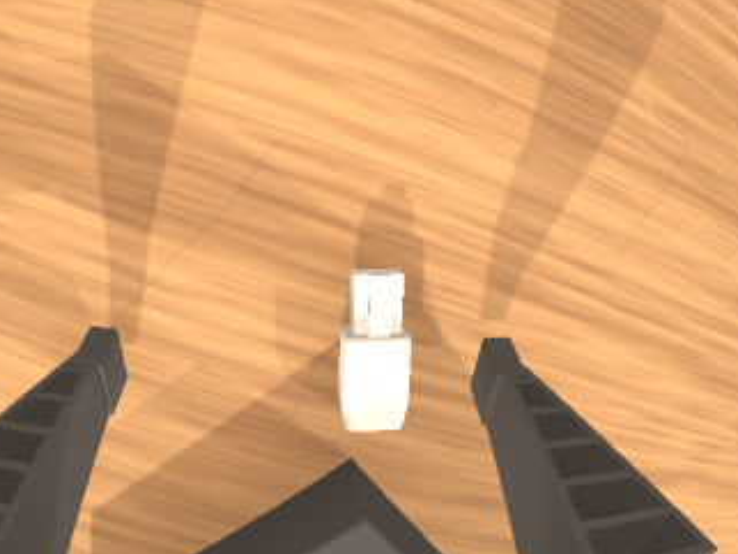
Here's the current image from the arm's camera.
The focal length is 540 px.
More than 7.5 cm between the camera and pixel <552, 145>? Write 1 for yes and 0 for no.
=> 1
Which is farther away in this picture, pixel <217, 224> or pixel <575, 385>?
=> The farther one is pixel <575, 385>.
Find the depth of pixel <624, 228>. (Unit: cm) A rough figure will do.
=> 15 cm, roughly.
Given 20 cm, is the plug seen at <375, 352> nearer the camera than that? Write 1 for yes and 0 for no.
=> 1
